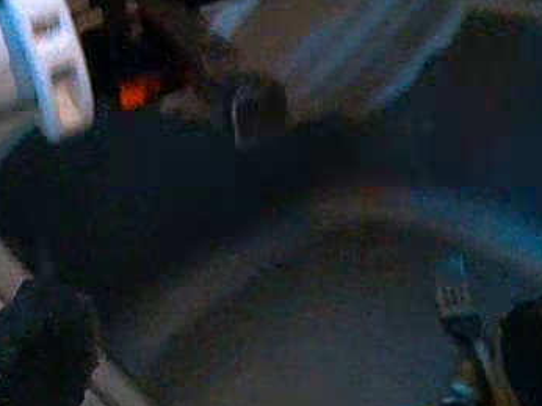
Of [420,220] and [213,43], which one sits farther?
[420,220]

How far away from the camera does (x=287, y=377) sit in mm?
390

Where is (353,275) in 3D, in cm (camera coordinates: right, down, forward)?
(5.9, 5.3, 45.9)

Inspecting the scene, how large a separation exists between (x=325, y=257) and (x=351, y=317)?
0.06m

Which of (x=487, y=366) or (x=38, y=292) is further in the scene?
(x=487, y=366)

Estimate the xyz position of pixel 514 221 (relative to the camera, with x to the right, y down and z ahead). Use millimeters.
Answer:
(174, 14, 454)

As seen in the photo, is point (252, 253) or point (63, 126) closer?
point (63, 126)

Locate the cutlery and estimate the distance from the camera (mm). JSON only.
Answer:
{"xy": [462, 387], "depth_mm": 380}

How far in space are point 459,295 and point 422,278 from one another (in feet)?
0.10

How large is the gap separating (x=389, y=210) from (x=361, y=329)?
115mm

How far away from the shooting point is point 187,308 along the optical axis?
16.82 inches

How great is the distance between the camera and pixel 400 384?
383 mm

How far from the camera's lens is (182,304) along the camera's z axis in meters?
0.43

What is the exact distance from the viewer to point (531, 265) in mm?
441

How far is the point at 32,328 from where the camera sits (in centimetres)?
8.0

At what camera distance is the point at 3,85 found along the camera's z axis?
125 millimetres

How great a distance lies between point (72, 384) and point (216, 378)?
12.31 inches

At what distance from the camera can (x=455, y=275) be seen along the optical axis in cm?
44.8
